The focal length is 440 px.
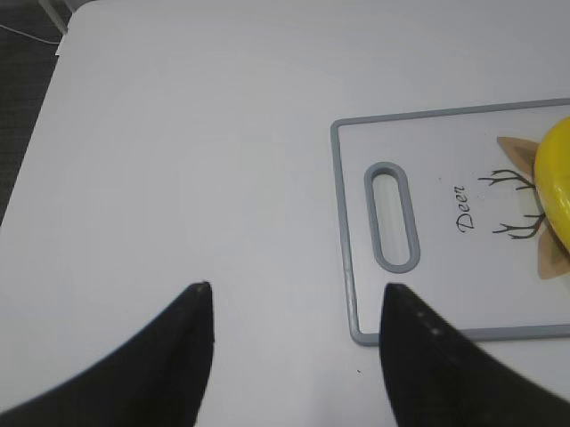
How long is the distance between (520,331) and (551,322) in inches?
1.02

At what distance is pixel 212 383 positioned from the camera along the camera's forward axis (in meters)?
0.37

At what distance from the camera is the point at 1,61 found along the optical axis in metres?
1.50

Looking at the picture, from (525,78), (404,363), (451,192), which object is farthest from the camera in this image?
(525,78)

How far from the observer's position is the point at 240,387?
36.3 cm

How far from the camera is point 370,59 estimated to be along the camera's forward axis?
500mm

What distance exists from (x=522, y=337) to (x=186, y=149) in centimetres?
36.1

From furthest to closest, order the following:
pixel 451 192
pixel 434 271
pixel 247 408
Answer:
pixel 451 192
pixel 434 271
pixel 247 408

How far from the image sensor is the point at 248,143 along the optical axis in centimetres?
46.8

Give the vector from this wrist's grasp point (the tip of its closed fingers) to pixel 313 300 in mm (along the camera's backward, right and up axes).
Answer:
(-267, 20, -57)

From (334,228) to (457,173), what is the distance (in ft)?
0.42

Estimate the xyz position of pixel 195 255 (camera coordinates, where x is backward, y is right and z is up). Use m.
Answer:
(-0.418, -0.088, -0.053)

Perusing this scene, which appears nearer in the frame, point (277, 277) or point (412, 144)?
point (277, 277)

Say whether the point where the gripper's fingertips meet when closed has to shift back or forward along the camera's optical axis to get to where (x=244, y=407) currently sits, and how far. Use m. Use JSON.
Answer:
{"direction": "forward", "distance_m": 0.236}

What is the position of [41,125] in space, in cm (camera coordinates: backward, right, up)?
(-51.3, -28.7, 8.6)

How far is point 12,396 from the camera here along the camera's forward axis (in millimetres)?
379

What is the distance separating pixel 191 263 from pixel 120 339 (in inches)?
3.47

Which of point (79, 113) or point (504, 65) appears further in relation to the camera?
point (79, 113)

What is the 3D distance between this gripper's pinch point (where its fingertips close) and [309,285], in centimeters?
27.7

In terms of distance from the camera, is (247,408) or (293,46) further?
(293,46)

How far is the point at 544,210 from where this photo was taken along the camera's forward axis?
0.38 m

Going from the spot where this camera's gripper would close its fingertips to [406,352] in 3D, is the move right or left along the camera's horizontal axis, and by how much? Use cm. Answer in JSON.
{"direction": "right", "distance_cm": 2.4}

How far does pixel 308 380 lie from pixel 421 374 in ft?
0.96

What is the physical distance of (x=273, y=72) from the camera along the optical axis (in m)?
0.51

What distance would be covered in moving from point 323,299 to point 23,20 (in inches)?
67.32

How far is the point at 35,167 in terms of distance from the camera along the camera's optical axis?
0.49 metres

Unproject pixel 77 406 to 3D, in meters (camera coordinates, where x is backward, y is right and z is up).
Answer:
(-0.065, -0.031, -0.030)
